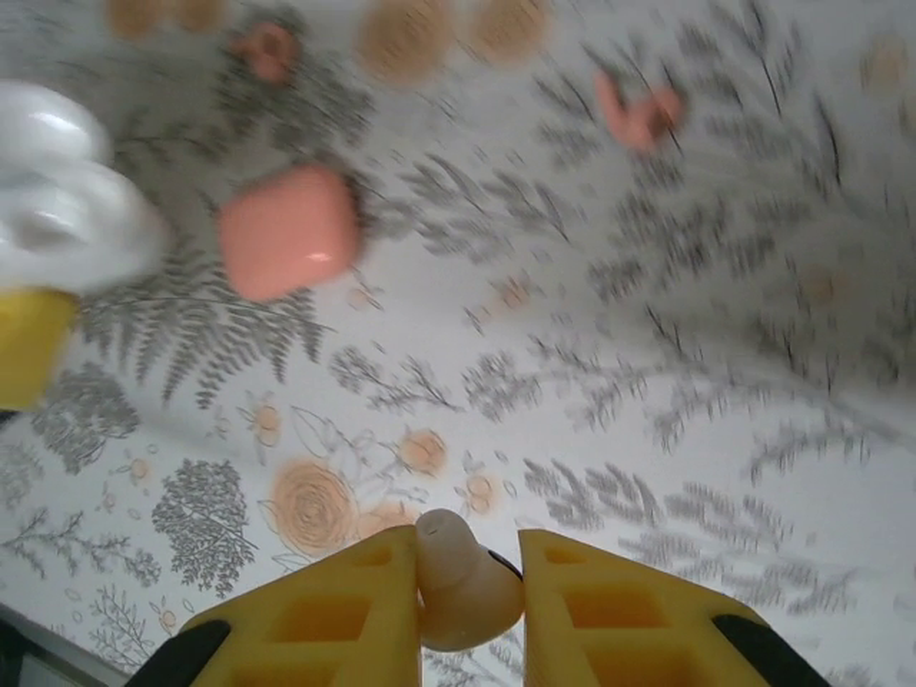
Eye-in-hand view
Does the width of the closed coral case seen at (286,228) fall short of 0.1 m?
yes
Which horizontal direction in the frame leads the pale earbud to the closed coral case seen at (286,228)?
left
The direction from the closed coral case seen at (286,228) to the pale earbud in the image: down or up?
down
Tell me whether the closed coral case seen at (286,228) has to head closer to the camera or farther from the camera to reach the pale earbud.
closer
